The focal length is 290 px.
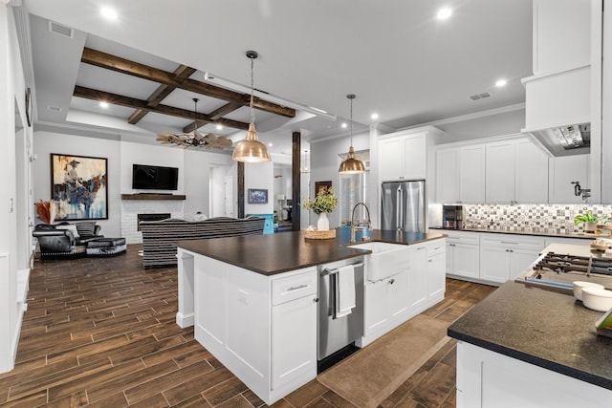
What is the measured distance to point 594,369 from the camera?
785 millimetres

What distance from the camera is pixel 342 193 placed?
24.3 feet

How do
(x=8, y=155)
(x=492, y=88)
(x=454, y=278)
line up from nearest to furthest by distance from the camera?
1. (x=8, y=155)
2. (x=492, y=88)
3. (x=454, y=278)

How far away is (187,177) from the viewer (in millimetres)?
9695

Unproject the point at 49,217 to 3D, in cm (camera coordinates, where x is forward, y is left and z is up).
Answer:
(665, 585, -30)

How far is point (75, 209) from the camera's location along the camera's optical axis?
24.8 ft

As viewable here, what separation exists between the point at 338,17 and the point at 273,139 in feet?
22.1

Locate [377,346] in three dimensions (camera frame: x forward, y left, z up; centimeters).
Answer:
(268, -65, -131)

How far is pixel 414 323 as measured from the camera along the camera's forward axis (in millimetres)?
3172

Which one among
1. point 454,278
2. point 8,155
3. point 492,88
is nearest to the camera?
point 8,155

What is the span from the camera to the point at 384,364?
2.40 metres

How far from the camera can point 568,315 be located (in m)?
1.16

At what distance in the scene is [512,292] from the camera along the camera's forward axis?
56.8 inches

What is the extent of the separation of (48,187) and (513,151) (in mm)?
10028

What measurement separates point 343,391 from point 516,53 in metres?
3.69

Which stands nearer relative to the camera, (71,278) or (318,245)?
(318,245)

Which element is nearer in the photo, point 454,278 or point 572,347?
point 572,347

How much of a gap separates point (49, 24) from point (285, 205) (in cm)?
1324

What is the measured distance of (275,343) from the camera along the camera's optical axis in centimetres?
191

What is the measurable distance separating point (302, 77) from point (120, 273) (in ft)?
14.6

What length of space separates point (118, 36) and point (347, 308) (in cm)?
330

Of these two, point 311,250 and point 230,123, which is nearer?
point 311,250

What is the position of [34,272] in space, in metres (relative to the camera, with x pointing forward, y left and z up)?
(5.01, 4.65, -1.18)
